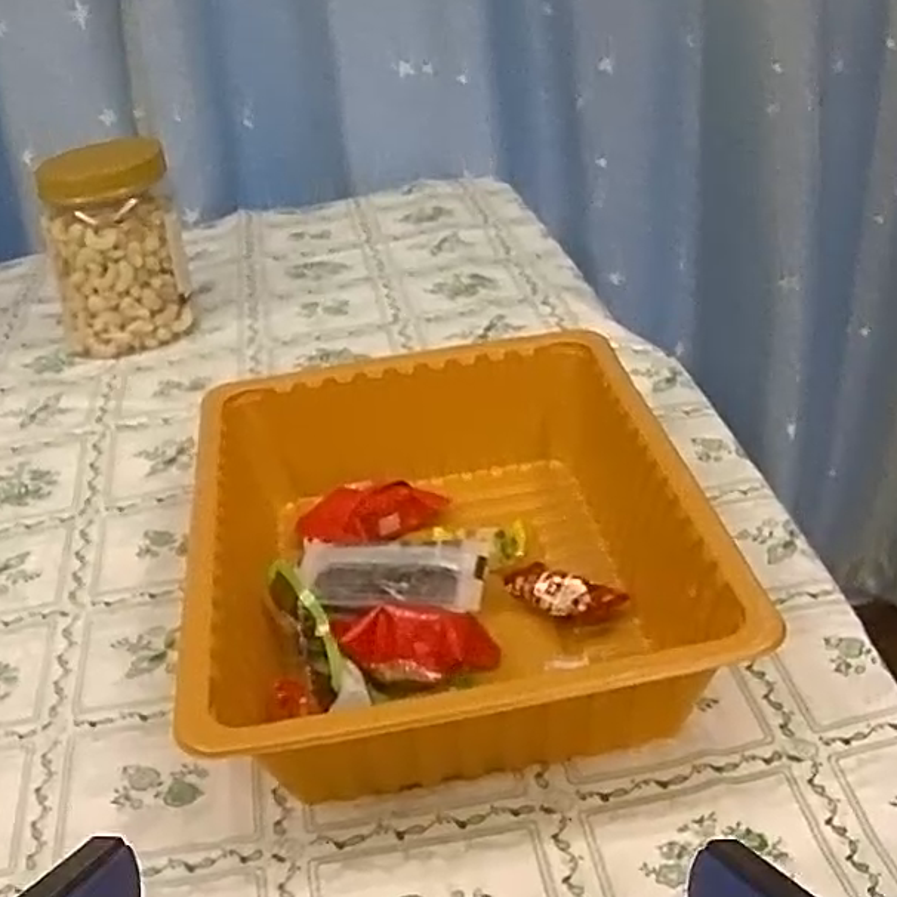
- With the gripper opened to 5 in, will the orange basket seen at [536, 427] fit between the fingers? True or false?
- false
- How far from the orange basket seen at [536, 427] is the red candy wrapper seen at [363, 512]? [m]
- 0.113 m
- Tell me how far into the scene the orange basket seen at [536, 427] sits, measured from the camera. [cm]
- 58.6 cm
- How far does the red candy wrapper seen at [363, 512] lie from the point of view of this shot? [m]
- 0.539 m
